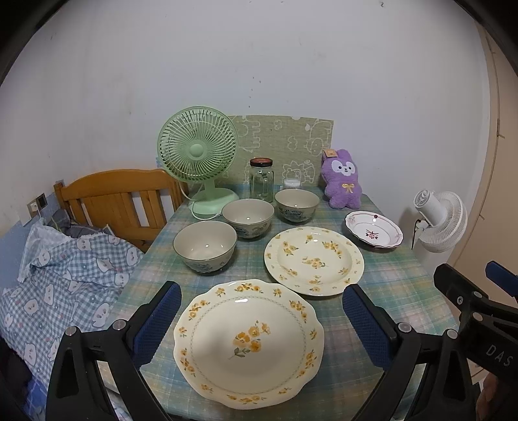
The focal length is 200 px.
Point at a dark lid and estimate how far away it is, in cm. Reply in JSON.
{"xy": [262, 162], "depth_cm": 57.7}
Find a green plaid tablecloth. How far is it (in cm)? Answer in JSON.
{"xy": [382, 285], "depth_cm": 34.6}
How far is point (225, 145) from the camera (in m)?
0.467
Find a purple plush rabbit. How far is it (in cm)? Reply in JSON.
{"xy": [343, 183], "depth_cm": 60.2}
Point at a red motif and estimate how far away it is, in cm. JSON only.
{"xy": [374, 230], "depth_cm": 50.5}
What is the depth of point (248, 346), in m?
0.254
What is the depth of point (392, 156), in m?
0.655
